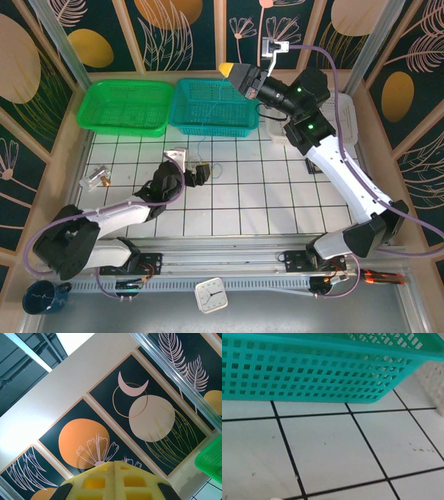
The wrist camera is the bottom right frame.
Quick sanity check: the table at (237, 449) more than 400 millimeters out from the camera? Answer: no
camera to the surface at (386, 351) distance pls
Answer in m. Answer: around 0.250 meters
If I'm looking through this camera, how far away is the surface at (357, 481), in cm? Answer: around 26.5 centimeters
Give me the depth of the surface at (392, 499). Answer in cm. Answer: around 26.5 centimeters
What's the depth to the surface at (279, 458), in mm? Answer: around 252 millimeters
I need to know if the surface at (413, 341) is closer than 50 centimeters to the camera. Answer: yes
